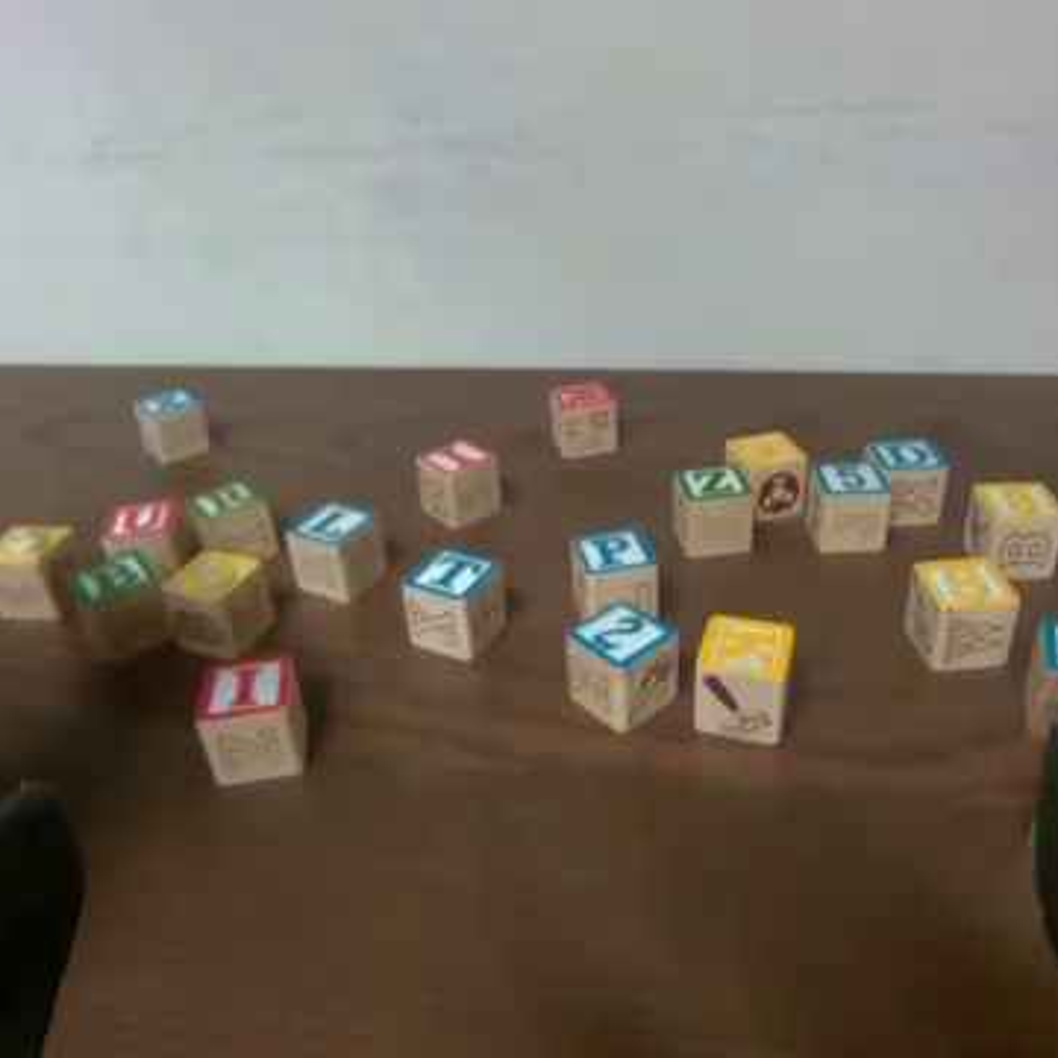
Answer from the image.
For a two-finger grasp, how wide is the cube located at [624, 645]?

about 3.9 cm

